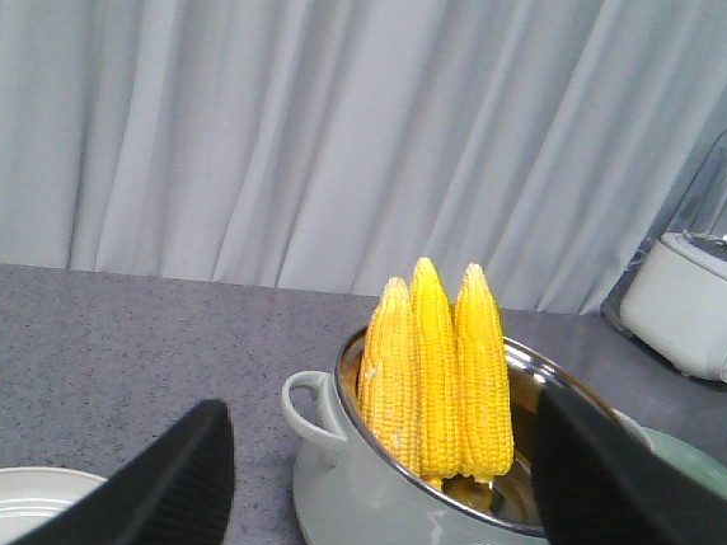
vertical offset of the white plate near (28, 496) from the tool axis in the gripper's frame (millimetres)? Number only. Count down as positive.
220

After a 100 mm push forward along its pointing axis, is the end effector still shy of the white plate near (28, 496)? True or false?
true

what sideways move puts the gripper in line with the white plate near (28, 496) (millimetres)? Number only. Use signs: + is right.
-233

